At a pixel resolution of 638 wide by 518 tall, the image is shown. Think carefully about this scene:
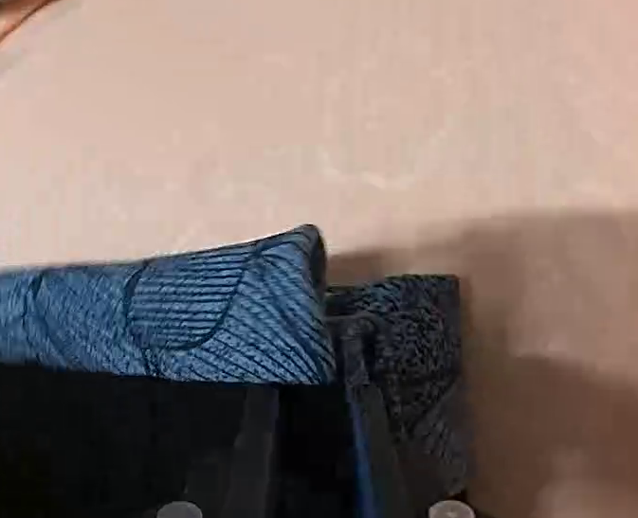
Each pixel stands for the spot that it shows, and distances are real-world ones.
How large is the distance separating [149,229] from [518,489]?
171 mm

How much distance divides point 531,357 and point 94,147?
0.692ft

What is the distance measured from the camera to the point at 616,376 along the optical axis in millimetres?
157

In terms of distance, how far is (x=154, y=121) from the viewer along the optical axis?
0.806 feet

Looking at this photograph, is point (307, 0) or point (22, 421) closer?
point (22, 421)

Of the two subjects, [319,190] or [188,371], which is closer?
[188,371]

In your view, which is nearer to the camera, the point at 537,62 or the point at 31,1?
the point at 537,62

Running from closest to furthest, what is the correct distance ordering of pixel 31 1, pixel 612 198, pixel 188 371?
1. pixel 188 371
2. pixel 612 198
3. pixel 31 1

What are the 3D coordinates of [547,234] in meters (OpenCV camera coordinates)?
(0.072, -0.008, 0.174)

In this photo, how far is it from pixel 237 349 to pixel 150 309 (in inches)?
0.95

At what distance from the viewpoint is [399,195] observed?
0.195 m

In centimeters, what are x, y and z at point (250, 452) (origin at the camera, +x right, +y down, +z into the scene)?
(-1.1, 3.1, 9.0)

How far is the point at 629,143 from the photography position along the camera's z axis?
167 millimetres

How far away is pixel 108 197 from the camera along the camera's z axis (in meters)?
0.249

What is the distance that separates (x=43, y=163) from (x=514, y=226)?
22.9cm

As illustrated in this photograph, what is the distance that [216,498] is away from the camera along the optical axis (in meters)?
0.080

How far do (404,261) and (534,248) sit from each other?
4.3 centimetres

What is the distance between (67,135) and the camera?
0.271m

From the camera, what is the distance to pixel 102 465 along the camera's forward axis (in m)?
0.136

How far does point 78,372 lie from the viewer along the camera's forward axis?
0.144 m

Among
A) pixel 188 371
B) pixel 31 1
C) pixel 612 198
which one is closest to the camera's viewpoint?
pixel 188 371

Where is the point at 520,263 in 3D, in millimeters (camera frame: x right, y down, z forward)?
(63, 2, 176)

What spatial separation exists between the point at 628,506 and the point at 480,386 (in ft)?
0.203
